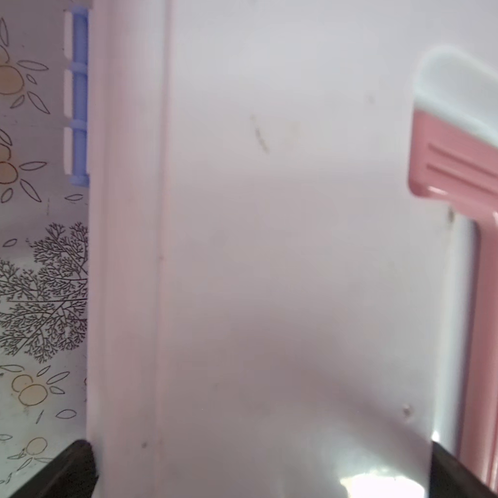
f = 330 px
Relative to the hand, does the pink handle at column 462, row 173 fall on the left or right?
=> right
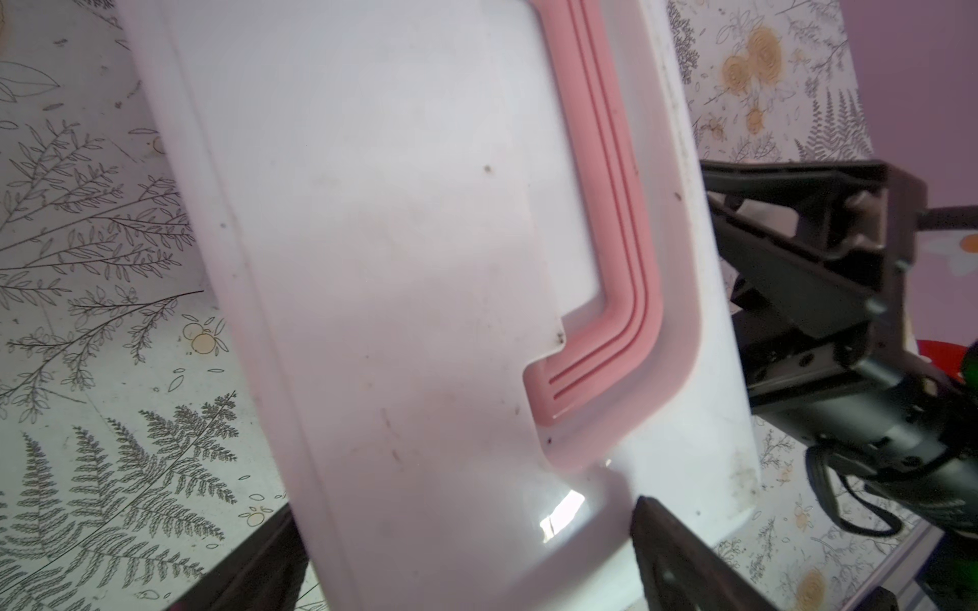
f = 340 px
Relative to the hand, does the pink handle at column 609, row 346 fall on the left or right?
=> right
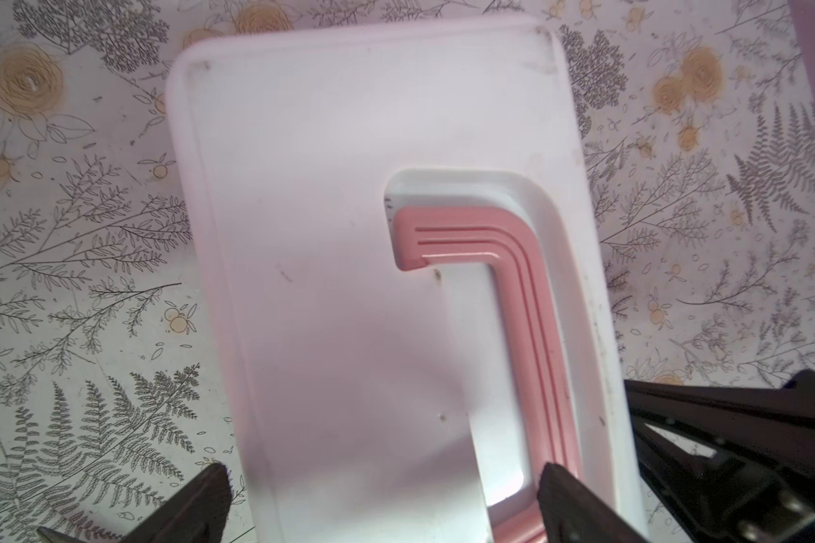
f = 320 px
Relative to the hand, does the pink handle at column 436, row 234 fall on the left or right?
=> right
